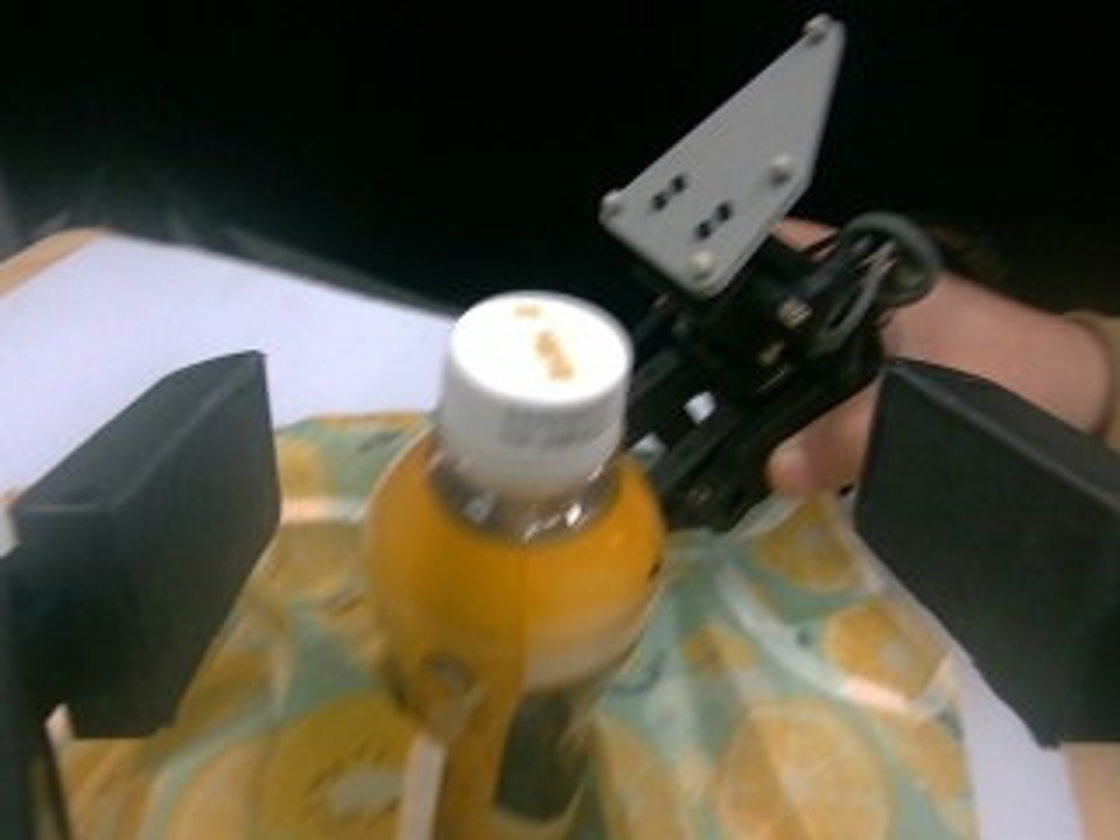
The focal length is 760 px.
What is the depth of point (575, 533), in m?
0.13
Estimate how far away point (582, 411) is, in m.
0.12
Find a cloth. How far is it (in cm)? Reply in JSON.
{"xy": [778, 719], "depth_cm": 21.1}
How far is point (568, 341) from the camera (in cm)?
12.4
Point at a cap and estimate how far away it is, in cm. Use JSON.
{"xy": [537, 376], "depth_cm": 11.7}
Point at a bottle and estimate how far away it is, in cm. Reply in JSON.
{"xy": [516, 530], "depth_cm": 12.8}
